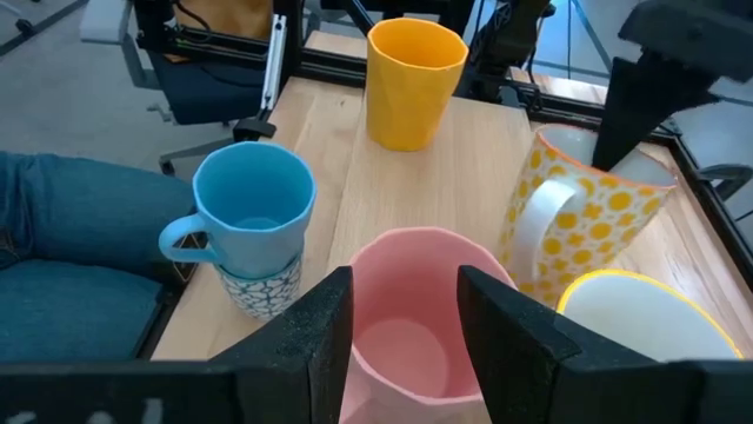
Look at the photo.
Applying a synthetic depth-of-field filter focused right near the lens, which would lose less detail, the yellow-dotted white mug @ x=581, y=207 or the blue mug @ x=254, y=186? the yellow-dotted white mug
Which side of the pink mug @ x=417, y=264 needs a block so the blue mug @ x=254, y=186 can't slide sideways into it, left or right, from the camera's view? left
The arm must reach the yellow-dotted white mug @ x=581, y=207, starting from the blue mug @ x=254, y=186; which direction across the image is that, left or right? right
